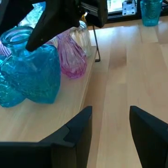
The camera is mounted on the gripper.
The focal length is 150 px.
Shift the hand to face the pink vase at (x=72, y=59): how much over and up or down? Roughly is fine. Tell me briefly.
Just 2 in left and 0 in up.
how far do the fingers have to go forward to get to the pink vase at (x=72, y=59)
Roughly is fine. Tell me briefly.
It's 7 in.
